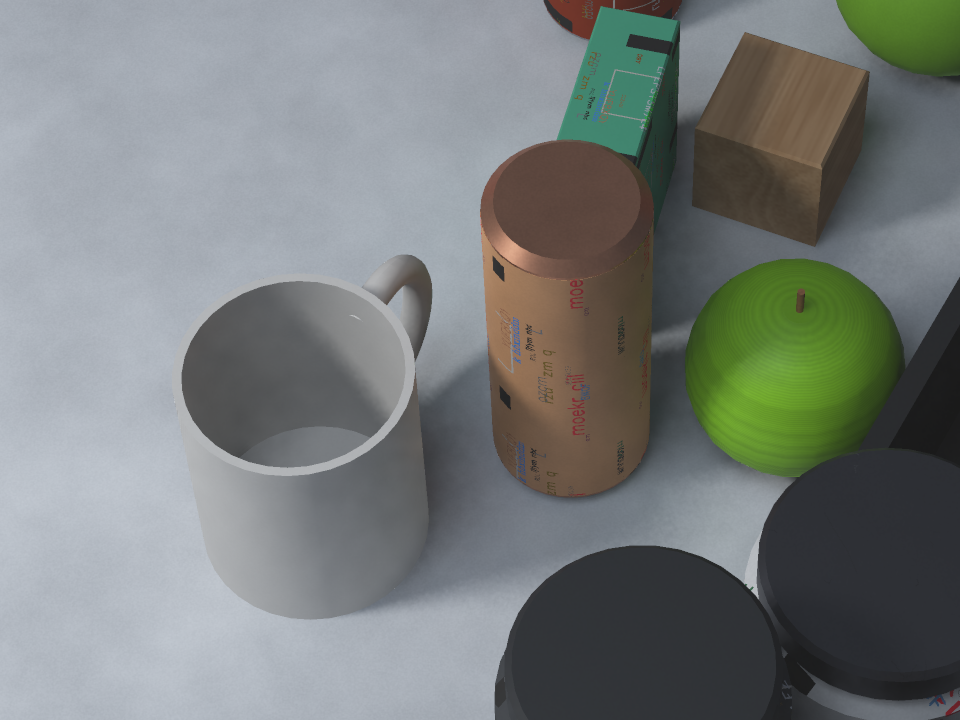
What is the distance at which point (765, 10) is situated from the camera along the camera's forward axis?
1156mm

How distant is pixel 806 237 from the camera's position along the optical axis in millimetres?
1091

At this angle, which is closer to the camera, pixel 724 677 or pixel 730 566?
pixel 724 677

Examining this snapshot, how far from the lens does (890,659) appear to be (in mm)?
866

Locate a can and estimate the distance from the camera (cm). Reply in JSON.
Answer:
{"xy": [568, 315], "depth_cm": 94.7}

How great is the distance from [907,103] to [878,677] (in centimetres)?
32.5

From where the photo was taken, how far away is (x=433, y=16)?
1.16 metres

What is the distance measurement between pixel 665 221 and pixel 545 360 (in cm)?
15.0

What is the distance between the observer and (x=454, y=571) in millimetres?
1026

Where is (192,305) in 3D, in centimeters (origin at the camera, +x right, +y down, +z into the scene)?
(-10.1, -1.9, 109.0)

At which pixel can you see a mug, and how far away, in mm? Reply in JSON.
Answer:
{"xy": [301, 408], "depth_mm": 1045}

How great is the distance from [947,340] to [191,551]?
0.852 ft

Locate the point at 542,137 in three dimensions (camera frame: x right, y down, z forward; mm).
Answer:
(23, -81, 1126)

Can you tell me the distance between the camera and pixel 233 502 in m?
0.97

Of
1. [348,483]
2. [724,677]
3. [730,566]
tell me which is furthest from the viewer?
[730,566]

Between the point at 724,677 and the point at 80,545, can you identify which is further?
the point at 80,545

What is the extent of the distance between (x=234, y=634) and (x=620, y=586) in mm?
210

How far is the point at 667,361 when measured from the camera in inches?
42.11

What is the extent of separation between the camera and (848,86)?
1.07 meters
